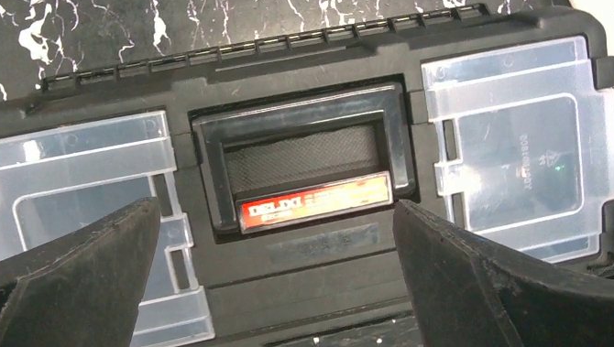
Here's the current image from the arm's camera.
How far off is the spot at (243, 16) from whoever took this picture, in mm? Format: JSON
Answer:
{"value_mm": 406}
Of the two, the spot at (239, 93) and the spot at (12, 272), which one is farther back? Format: JSON
Answer:
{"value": "spot at (239, 93)"}
Range to the spot at (238, 195), in mm? Format: JSON
Answer:
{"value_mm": 225}
What depth would a depth sensor at the camera report for the spot at (487, 88), in mm? Format: JSON
Answer:
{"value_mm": 242}
What's the distance from my viewpoint to the spot at (412, 70), in mm? Format: JSON
Answer:
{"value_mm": 233}
